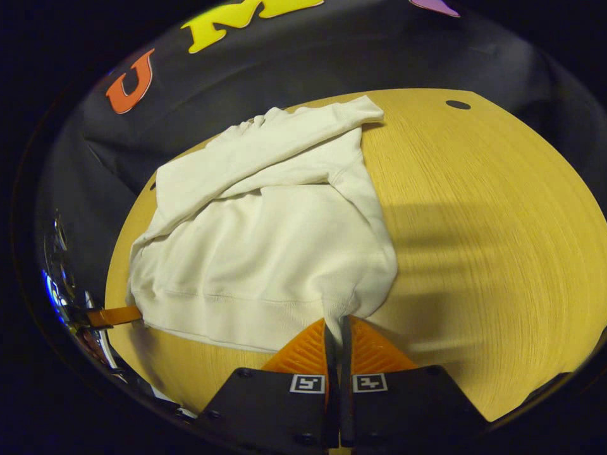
> Camera-to-spot at pixel <330, 156> range? In millimeters, please. A rough figure will do. Leave out the unit.
238
> distance from camera to the spot at pixel <322, 88>? In millimeters, please. A rough figure will do. Leave out the unit.
410
> Depth to the spot at pixel <351, 270>, please. In millimeters, please. A rough figure will do. Leave out the unit.
148
> depth of the spot at pixel <275, 170>
In millimeters, please. A rough figure will do. Leave out the unit.
248
> ok so the spot at pixel <467, 116> and the spot at pixel <306, 366>, which one is further away from the camera in this shot
spot at pixel <467, 116>
> What's the depth of the spot at pixel <182, 282> in this frame? In millimeters, please. A rough figure will do. Leave out the unit.
195
> In the actual world, the spot at pixel <467, 116> is how far from the spot at pixel <351, 270>? In millimeters, please. A rough figure will do. Leave out the unit.
376
